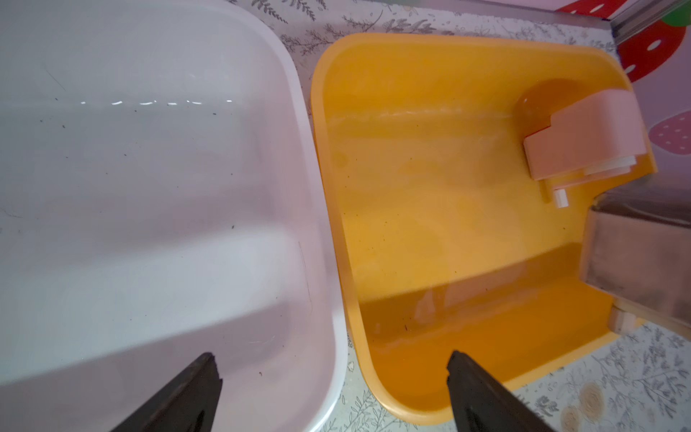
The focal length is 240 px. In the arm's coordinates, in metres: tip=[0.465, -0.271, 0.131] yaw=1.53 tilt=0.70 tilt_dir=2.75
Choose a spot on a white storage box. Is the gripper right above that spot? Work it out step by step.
White storage box: at (299, 112)
Spot straight below the gripper: (301, 312)
Offset right in the image ≈ -0.013 m
Offset up in the image ≈ 0.121 m
Image right, in the arm's axes = (cos(yaw), sin(yaw)) = (cos(1.53), sin(1.53)) = (0.041, 0.999)
Image up, in the arm's axes = (-sin(yaw), cos(yaw)) = (-0.999, 0.041)
Move = offset right · image right + offset up · image up = -0.013 · (0.041, 0.999) + 0.121 · (-0.999, 0.041) = (-0.121, -0.008) m
New position = tip + move = (0.465, -0.271) + (-0.121, -0.008) = (0.344, -0.279) m
Length of the move = √((-0.121)² + (-0.008)²) = 0.121 m
Lined up (within 0.02 m)? 0.121 ≥ 0.02, so no
